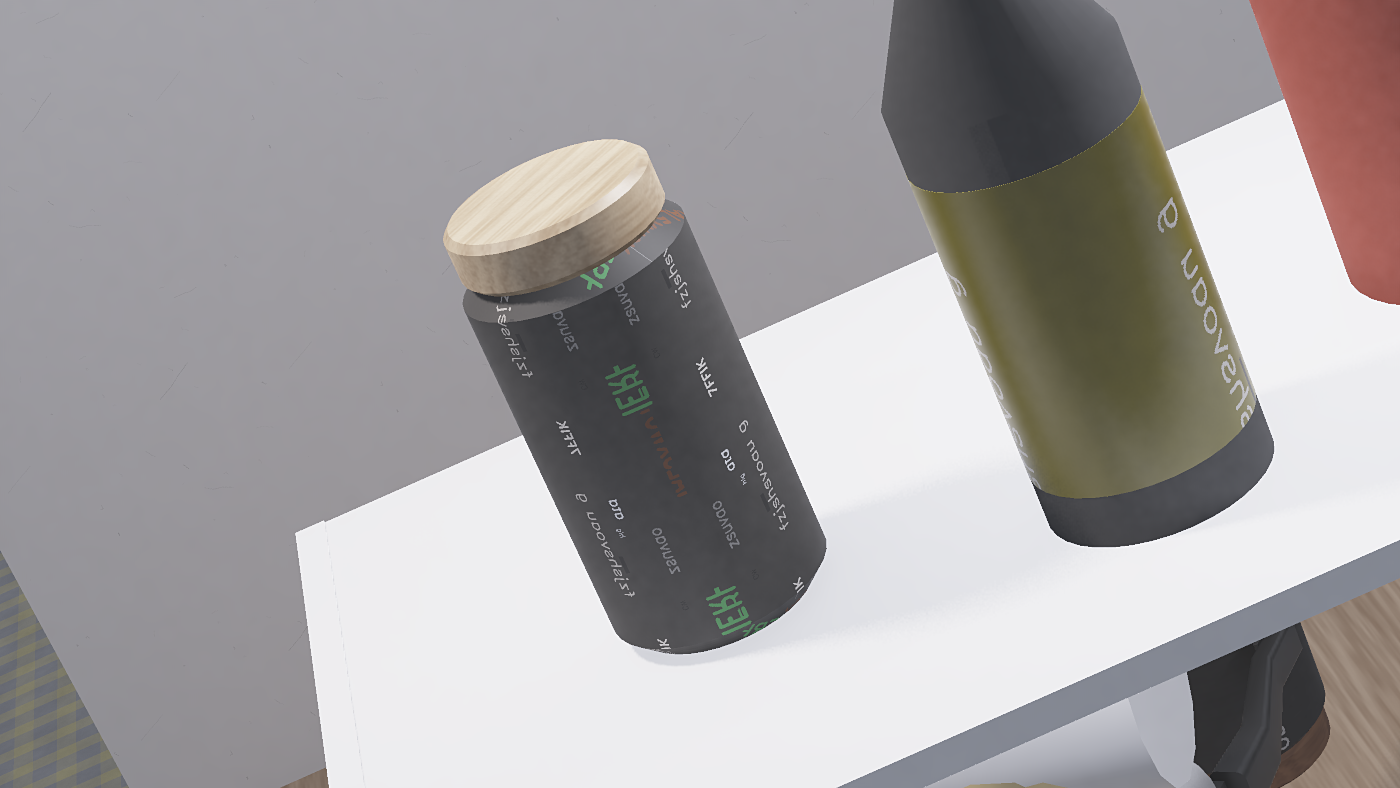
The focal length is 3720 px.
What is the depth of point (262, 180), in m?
2.17
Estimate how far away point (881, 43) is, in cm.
219.5
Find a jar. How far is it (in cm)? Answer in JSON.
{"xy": [635, 397], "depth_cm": 92.9}
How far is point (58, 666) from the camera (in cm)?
458.3
